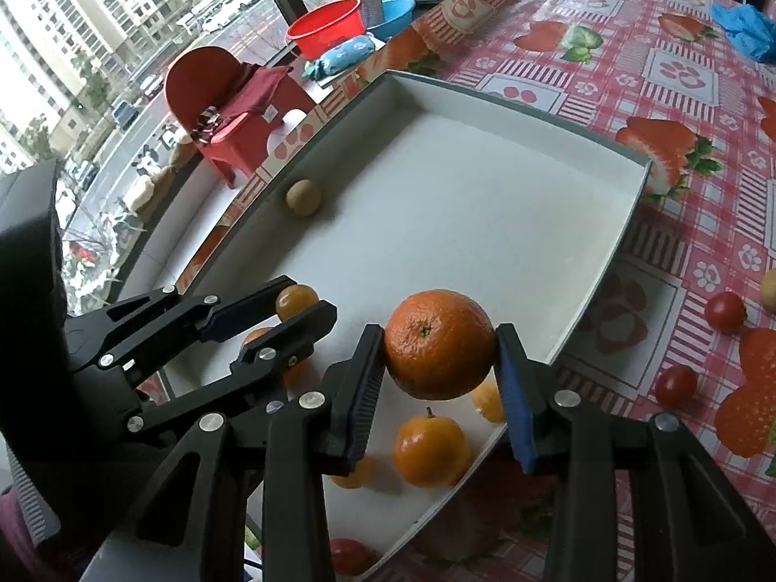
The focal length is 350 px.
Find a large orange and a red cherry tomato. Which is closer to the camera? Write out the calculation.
Large orange: at (438, 336), depth ≈ 10.2 cm
Red cherry tomato: at (725, 309), depth ≈ 13.1 cm
Compare the depths: 10.2 < 13.1
Closer: large orange
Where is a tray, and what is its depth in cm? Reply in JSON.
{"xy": [485, 197], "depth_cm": 21.5}
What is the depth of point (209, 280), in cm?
21.3
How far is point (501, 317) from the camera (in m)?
0.18
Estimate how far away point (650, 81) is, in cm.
23.6
